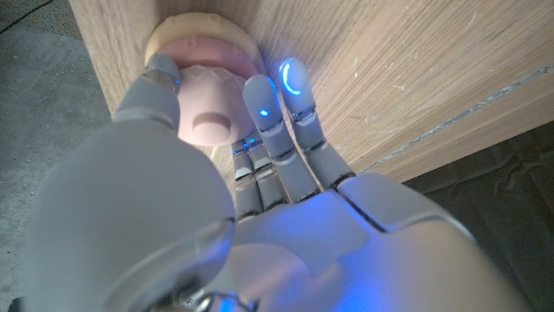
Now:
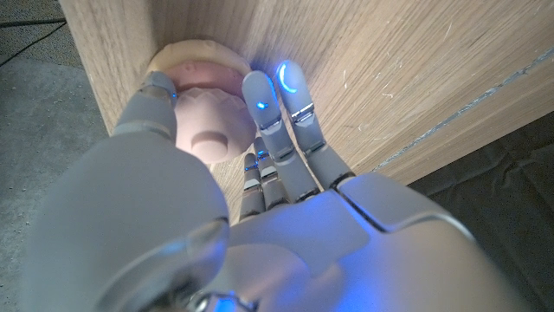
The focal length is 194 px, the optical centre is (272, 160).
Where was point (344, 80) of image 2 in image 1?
[354, 68]
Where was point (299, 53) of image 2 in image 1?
[310, 36]
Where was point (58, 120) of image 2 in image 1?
[60, 92]
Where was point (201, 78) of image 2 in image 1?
[204, 55]
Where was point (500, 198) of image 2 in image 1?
[502, 199]
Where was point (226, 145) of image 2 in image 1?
[228, 128]
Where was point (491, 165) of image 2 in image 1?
[496, 166]
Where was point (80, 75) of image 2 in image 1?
[81, 48]
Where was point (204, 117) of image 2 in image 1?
[206, 97]
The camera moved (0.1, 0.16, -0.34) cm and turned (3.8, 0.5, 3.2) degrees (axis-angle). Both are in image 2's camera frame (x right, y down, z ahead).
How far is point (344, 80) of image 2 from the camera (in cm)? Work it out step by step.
In image 1: (354, 68)
Lens distortion: small, but non-square pixels can throw off triangulation
Depth ≈ 20.0 cm
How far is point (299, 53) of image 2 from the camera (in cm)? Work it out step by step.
In image 1: (310, 36)
Lens distortion: small, but non-square pixels can throw off triangulation
Depth ≈ 16.5 cm
